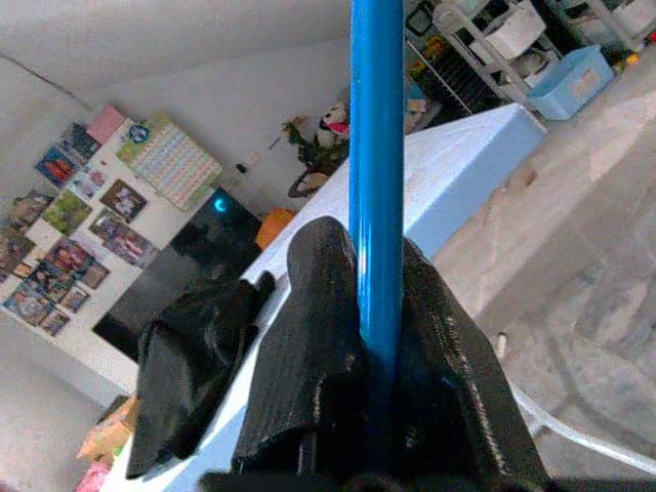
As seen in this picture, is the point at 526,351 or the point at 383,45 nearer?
the point at 383,45

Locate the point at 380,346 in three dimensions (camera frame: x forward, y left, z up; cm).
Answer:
(6.3, -0.8, -1.6)

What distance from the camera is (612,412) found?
2.860 ft

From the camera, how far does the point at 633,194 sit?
126.3 centimetres

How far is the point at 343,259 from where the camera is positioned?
0.238 ft

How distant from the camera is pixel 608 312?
1.042 metres

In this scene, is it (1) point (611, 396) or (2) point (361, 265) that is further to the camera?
(1) point (611, 396)

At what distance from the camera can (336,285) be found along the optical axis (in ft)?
0.222

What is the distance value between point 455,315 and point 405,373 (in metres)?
0.013

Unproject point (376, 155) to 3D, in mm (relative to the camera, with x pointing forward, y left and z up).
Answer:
(67, -8, 14)

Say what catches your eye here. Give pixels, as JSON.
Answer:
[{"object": "hanger rod", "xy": [373, 154]}]

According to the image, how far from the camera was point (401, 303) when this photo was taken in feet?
0.217

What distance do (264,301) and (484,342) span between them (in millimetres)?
613

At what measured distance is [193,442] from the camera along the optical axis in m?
0.463

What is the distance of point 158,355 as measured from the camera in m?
0.586

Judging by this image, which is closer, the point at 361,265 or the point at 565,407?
the point at 361,265

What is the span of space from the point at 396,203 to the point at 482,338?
0.087 feet

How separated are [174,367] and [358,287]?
21.95 inches
